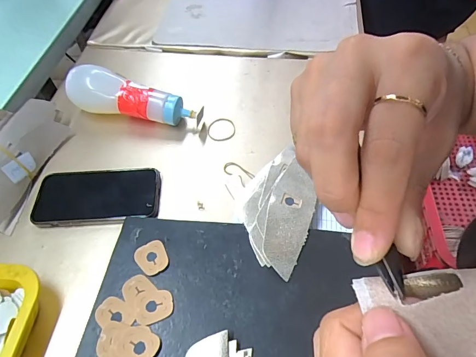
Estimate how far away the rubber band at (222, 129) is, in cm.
54.1
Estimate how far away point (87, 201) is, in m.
0.463
